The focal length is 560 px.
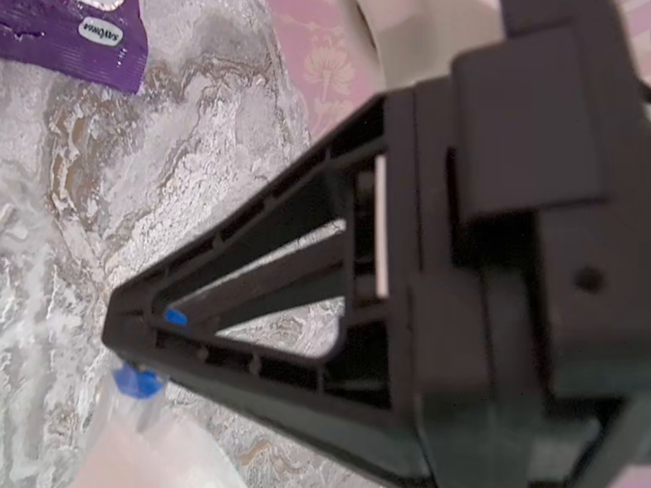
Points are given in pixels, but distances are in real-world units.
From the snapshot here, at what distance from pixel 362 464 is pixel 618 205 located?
7.2cm

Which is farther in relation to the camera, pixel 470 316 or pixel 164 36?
pixel 164 36

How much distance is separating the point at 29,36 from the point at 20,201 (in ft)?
0.22

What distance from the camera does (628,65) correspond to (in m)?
0.08

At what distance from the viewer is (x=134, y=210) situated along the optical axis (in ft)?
0.93

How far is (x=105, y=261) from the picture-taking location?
0.859 feet

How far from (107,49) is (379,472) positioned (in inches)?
9.15

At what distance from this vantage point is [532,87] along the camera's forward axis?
0.08 meters

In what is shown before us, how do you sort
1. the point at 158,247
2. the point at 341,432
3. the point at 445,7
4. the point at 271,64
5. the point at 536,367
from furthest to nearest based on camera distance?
the point at 271,64 > the point at 158,247 > the point at 445,7 > the point at 341,432 > the point at 536,367

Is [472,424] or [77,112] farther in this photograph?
[77,112]

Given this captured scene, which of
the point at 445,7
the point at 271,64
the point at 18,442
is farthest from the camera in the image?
the point at 271,64

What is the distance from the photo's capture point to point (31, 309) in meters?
0.22

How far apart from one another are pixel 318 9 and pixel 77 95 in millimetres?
285

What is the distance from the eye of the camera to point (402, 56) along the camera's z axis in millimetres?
162

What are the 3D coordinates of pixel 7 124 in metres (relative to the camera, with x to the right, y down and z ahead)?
(-0.137, -0.049, 0.228)

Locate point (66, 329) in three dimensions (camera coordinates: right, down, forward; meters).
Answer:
(-0.118, 0.036, 0.237)

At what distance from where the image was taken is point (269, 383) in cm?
9.8

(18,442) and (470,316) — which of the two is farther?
(18,442)

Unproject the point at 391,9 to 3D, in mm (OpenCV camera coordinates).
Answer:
(15, -55, 154)

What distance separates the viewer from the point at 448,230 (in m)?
0.09

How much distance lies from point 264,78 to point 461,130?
1.148 ft

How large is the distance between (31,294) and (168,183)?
10.6cm

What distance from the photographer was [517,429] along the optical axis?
73mm
